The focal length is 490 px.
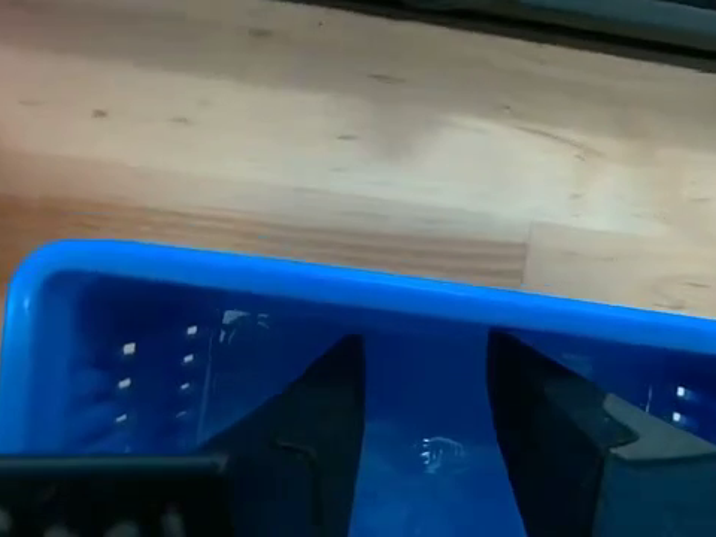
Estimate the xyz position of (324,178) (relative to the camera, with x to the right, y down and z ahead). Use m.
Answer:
(-0.010, -0.027, 0.146)

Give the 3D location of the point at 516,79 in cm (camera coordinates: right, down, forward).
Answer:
(4.9, -5.8, 14.6)

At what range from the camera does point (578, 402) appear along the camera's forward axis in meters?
0.07

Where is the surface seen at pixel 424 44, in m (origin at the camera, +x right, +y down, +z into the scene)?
(0.020, -0.068, 0.146)

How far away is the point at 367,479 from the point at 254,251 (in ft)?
0.25

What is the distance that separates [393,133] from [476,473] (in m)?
0.11

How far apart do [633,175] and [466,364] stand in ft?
0.26

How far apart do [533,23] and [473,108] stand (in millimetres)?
31

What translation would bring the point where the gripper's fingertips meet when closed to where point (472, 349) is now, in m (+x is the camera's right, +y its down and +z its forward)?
(0.017, 0.005, 0.033)

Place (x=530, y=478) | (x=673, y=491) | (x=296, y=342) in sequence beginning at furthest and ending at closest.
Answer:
(x=296, y=342), (x=530, y=478), (x=673, y=491)

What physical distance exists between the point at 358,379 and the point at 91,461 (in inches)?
2.11

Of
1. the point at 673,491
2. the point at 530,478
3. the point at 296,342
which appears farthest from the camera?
the point at 296,342

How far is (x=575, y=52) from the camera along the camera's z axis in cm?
14.6

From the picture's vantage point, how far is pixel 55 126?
0.14m

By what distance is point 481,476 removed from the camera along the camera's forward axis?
0.477 feet

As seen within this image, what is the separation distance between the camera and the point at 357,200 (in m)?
0.15

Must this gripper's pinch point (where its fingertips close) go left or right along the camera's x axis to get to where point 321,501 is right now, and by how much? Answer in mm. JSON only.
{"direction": "left", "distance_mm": 21}

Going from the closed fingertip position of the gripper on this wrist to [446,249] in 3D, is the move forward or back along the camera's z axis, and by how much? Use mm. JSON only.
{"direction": "forward", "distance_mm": 39}

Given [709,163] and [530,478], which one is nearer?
[530,478]

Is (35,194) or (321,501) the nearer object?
(321,501)

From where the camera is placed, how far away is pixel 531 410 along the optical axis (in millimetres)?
79

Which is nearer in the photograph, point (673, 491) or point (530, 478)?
point (673, 491)

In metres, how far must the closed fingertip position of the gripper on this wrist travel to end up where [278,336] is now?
0.05

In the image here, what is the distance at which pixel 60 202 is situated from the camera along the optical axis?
0.15 meters

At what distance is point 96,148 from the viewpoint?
0.477ft

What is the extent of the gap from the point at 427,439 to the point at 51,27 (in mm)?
163

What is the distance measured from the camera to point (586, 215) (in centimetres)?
14.7
